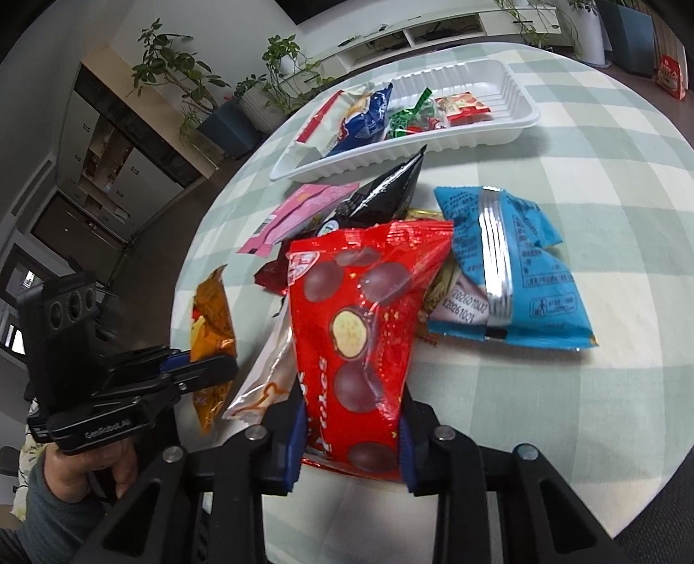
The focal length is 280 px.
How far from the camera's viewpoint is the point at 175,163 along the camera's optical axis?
8.218 ft

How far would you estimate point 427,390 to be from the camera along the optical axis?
12.2 centimetres

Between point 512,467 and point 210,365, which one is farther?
point 210,365

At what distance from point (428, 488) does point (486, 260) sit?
80 millimetres

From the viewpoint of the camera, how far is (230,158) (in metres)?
2.534

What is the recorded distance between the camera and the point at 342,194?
19.9 cm

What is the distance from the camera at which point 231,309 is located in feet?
0.803

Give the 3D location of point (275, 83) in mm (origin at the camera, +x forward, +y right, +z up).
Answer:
(1666, -520, 1479)

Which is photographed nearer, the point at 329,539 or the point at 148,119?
the point at 329,539

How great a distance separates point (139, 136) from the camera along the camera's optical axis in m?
2.132

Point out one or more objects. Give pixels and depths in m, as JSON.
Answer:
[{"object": "blue bag", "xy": [509, 270], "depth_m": 0.091}]

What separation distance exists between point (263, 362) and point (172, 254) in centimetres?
242.6

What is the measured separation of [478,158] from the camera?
0.188 m

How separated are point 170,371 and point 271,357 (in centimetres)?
7.2

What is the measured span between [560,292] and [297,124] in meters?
0.486

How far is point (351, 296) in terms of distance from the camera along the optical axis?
90 millimetres

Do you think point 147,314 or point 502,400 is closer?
point 502,400

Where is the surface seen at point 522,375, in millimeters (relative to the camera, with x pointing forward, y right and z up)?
(103, 78, -40)
